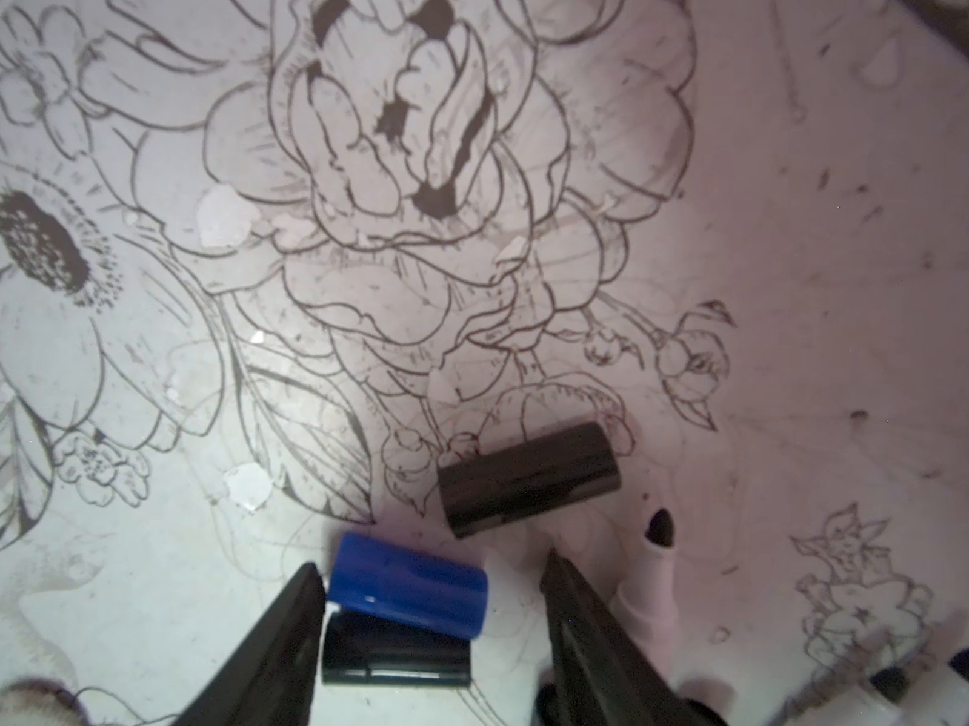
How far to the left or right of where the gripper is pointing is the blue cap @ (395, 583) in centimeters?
0.8cm left.
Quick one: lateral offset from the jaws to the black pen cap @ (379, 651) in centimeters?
1.2cm left.
